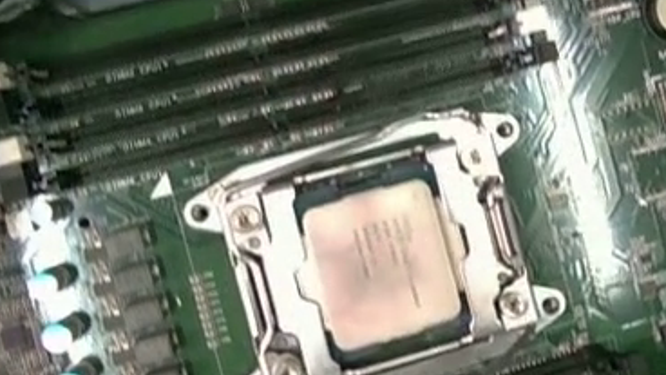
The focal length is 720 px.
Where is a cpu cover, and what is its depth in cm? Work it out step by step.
Location: (493, 223)
Edge pixels: (241, 302), (516, 223)
Size in pixels = √((516 - 241)² + (302 - 223)²) = 286 px
True size ≈ 8.4 cm
Distance from the camera = focal length × true size / size in pixels = 720 × 8.4 / 286 = 21.1 cm
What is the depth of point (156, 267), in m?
0.206
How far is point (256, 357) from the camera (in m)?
0.209
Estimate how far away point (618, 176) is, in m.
0.227
